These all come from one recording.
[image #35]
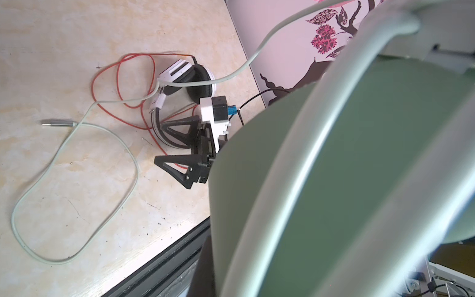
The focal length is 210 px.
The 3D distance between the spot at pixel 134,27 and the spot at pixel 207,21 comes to 300 millimetres.
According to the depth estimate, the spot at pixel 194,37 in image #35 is 653 millimetres from the camera.
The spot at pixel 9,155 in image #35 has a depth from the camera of 309 millimetres.
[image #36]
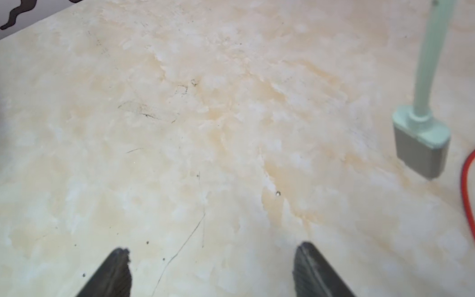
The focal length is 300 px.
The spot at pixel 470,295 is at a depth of 204 millimetres.
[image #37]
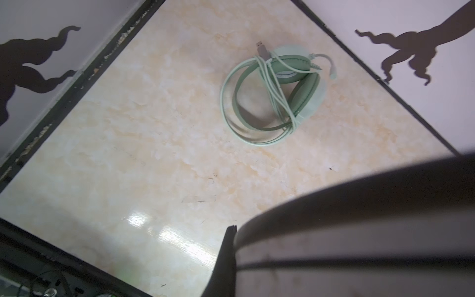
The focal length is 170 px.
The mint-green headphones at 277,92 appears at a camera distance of 328 millimetres.
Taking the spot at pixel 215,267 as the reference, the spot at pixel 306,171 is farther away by 345 millimetres.
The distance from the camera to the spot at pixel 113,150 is 320 millimetres.
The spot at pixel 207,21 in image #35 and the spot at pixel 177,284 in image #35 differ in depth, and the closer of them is the spot at pixel 177,284 in image #35.
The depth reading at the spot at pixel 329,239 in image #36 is 225 millimetres.
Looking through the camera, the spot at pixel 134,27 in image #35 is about 507 millimetres away.
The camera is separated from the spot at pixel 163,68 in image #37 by 352 millimetres.
